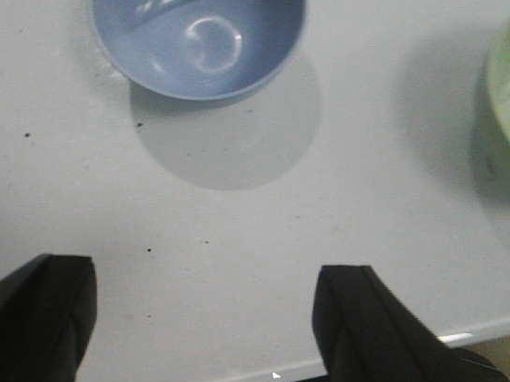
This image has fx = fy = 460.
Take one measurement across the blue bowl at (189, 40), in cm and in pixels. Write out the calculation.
Actual size ≈ 12.0 cm
Opposite edges: (100, 41), (297, 41)
Size in pixels = 297 - 100 = 197 px
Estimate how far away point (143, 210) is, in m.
0.31
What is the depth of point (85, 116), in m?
0.33
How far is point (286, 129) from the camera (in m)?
0.32
